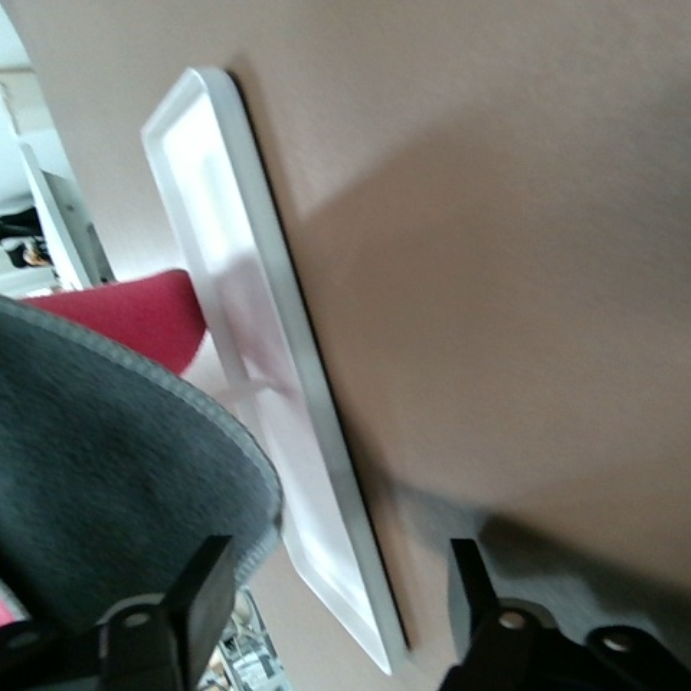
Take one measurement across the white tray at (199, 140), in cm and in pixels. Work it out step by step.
Actual size ≈ 23.5 cm
Opposite edges: (179, 80), (353, 635)
Size in pixels = √((353 − 179)² + (635 − 80)²) = 582 px
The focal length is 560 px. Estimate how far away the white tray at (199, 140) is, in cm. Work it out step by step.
Depth = focal length × actual size / size in pixels = 560 × 23.5 / 582 = 22.6 cm
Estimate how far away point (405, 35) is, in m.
0.10
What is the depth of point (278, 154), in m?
0.16
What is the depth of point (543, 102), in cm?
8.3
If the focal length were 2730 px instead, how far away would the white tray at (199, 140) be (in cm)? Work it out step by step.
Depth = focal length × actual size / size in pixels = 2730 × 23.5 / 582 = 110.2 cm
